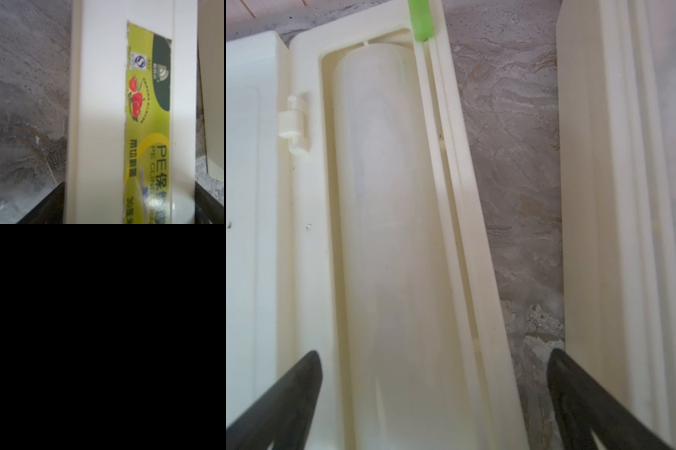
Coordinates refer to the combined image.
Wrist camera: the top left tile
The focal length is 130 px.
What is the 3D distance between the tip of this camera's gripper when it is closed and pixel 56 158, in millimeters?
75

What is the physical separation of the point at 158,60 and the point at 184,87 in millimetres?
23

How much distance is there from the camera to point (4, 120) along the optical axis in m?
0.115

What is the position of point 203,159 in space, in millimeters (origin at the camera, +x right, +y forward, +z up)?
(191, 239, -93)

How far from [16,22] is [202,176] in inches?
13.82

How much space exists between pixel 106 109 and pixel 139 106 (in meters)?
0.018

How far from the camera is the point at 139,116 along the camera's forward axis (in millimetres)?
67

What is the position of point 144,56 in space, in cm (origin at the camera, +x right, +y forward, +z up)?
(1.8, 6.6, 2.8)

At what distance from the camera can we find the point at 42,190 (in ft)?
0.404

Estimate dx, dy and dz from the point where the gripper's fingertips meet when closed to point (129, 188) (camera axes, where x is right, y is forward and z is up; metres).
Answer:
(-0.003, -0.027, 0.014)

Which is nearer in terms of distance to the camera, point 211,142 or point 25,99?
point 25,99

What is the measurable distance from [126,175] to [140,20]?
77mm

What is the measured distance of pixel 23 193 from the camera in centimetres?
11.8

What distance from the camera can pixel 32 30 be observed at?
125mm

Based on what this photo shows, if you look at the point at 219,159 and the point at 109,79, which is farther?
the point at 219,159

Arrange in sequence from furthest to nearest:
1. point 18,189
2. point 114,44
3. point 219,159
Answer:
1. point 219,159
2. point 18,189
3. point 114,44

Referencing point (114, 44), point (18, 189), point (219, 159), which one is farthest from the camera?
point (219, 159)

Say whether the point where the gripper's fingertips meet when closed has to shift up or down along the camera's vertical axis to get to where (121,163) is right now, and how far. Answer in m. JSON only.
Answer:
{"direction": "up", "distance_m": 0.027}

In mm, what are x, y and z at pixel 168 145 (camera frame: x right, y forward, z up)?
(34, 71, -19)

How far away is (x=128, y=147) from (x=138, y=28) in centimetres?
5.9

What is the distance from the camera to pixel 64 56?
13.5cm

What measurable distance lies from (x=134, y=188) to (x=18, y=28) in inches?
5.92

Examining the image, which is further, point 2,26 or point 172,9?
point 2,26

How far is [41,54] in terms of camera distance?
0.417 ft

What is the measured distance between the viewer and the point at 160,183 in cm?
6.9

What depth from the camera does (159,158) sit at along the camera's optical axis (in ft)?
0.229

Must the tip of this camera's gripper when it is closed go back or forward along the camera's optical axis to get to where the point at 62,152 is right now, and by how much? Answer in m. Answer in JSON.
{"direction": "forward", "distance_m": 0.038}
